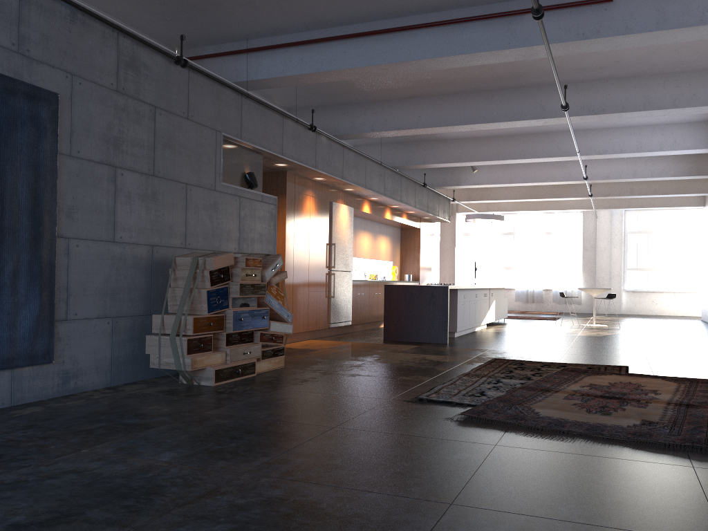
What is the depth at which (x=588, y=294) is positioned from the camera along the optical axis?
22378 mm

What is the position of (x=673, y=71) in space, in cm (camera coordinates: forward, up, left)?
(842, 285, -404)

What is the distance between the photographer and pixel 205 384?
5785 mm

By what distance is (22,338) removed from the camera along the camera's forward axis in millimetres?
4750

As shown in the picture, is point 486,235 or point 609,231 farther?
point 486,235

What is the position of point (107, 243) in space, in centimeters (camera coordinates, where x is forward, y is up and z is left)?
(558, 32, 248)

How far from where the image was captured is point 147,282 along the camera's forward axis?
6.07 m

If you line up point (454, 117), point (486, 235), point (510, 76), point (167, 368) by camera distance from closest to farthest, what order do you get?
point (167, 368) < point (510, 76) < point (454, 117) < point (486, 235)

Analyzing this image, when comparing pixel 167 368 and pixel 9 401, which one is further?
pixel 167 368

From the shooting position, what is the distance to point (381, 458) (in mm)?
3472

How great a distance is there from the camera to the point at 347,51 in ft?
23.2

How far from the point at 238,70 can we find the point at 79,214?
10.5 feet

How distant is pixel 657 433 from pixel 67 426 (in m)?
3.93

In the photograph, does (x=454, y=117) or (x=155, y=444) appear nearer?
(x=155, y=444)

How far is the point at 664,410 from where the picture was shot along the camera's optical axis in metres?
4.83

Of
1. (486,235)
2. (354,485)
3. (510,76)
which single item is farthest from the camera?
(486,235)

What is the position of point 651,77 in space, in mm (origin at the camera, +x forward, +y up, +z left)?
(8569, 2824, -3798)

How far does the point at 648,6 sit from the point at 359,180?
5.94 meters

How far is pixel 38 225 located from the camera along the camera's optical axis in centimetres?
485

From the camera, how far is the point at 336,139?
9840 millimetres

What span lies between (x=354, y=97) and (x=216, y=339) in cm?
527

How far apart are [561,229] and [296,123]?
16013 millimetres

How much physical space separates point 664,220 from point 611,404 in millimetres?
18858
